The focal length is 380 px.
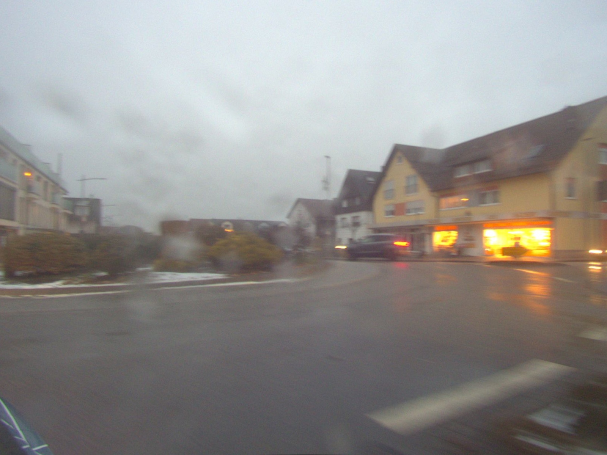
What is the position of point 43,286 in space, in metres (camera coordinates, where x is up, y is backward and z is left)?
(-1.53, -10.31, 6.97)

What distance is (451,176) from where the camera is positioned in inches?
1432

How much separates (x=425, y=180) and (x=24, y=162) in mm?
39377

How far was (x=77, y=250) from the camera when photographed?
12.6 m

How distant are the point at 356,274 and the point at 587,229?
23.3 m

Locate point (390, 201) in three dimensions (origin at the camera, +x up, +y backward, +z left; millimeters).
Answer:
(2972, -44432, -10232)

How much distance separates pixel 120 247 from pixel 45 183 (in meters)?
45.4

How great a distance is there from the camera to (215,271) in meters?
11.6

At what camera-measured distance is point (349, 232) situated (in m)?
56.0

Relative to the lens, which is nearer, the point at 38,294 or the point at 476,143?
the point at 38,294

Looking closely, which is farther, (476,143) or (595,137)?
(476,143)

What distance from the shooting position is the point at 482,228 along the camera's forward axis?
31.7m

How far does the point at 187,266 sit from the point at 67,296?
3.30m

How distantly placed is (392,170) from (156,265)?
34369 millimetres

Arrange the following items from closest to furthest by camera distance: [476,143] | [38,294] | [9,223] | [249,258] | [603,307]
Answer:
[603,307] < [38,294] < [249,258] < [9,223] < [476,143]

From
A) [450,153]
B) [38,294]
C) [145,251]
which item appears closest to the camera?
[38,294]

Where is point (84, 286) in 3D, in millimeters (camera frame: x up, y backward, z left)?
(-1480, -9930, 5695)

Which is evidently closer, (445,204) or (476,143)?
(445,204)

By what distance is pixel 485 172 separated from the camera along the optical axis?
31990 mm

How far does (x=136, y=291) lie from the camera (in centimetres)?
967

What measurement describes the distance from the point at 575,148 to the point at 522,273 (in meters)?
14.2

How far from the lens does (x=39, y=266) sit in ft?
39.3

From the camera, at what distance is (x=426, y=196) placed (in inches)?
1517
